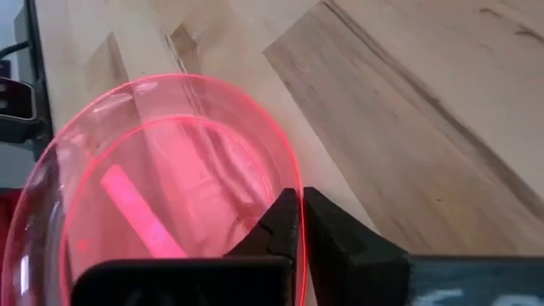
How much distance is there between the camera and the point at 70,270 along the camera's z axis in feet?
0.539

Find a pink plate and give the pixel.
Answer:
(161, 195)

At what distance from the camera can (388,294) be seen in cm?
4.4

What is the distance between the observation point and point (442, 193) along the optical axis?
90 mm

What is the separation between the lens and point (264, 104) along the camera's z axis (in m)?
0.130

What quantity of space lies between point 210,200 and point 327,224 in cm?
7.4

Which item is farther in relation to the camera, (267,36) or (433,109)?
(267,36)

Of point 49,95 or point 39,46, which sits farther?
point 39,46

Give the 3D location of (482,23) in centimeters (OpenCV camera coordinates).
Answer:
(7.0, -4.4, 9.4)

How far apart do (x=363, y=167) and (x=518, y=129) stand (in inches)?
1.89

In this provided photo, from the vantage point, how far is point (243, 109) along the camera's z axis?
0.446 feet

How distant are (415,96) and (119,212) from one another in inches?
6.24

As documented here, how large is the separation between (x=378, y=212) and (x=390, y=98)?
0.042m

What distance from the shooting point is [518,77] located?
0.087 metres

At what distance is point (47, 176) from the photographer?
190 mm

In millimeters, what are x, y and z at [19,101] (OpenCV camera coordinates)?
(-207, -41, 220)

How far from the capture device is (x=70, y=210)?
0.173 metres
